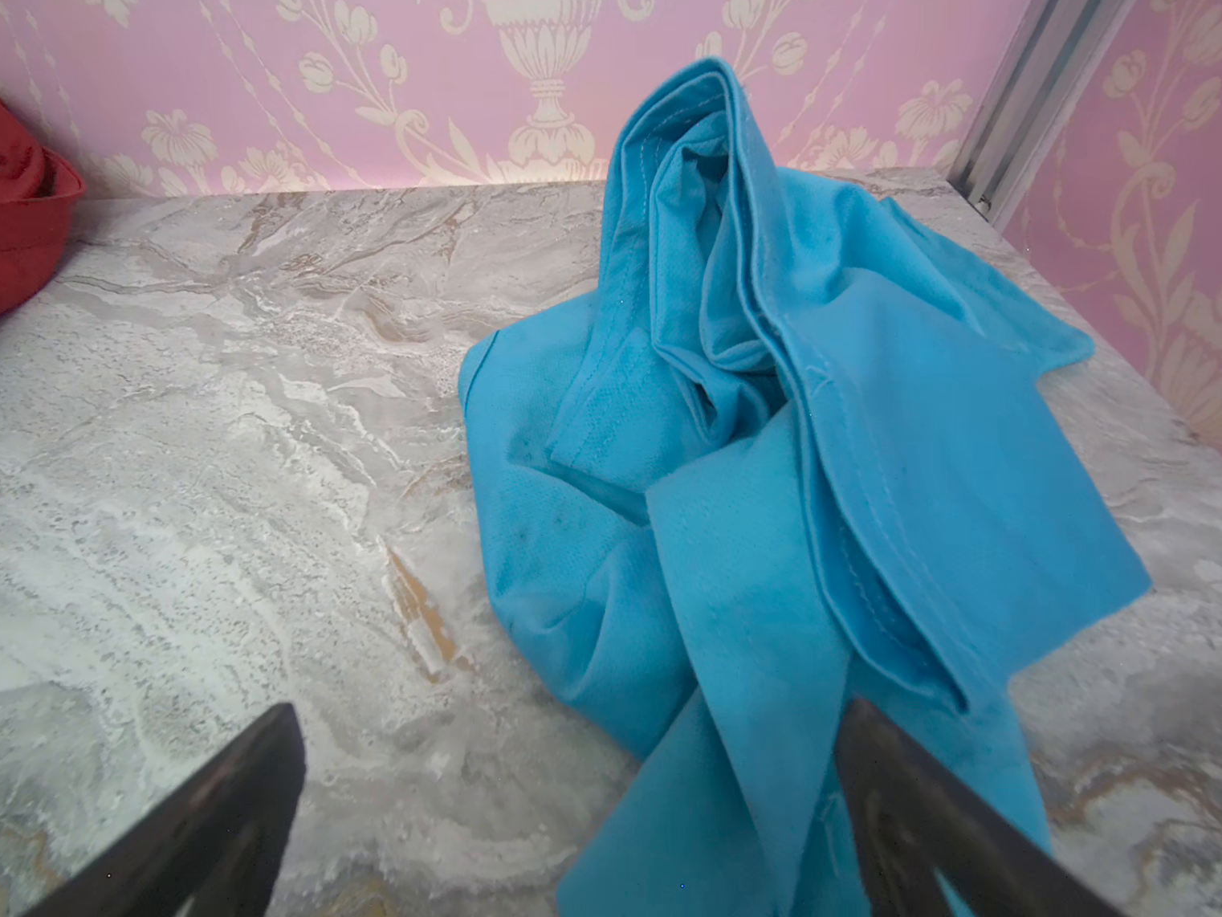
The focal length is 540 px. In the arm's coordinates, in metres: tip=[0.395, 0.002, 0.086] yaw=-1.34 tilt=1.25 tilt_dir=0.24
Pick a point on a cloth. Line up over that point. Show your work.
Cloth: at (793, 513)
Where the gripper would land: (568, 826)
Offset right in the picture ≈ 0.058 m
Offset up in the picture ≈ 0.048 m
Picture right, in the arm's axes = (cos(yaw), sin(yaw)) = (cos(-1.34), sin(-1.34)) = (0.229, -0.973)
Picture up, in the arm's axes = (-sin(yaw), cos(yaw)) = (0.973, 0.229)
Move = offset right · picture right + offset up · picture up = 0.058 · (0.229, -0.973) + 0.048 · (0.973, 0.229) = (0.060, -0.045) m
Target = tip + move = (0.395, 0.002) + (0.060, -0.045) = (0.455, -0.043) m
Length of the move = √(0.060² + (-0.045)²) = 0.075 m
Lined up already (within 0.02 m)? 0.075 ≥ 0.02, so no
